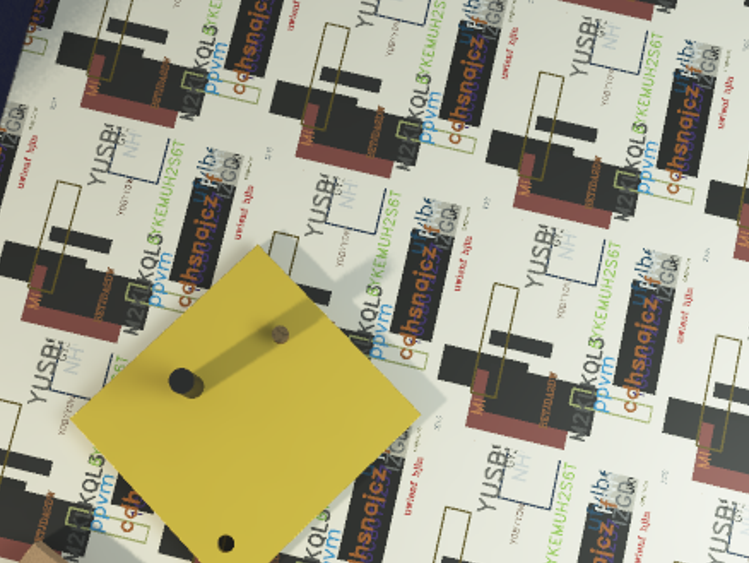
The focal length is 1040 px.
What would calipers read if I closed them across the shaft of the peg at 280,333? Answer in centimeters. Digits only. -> 1
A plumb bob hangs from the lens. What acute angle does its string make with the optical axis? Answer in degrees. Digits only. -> 10
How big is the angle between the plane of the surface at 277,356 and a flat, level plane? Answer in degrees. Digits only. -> 0
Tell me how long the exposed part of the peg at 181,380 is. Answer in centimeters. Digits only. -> 6
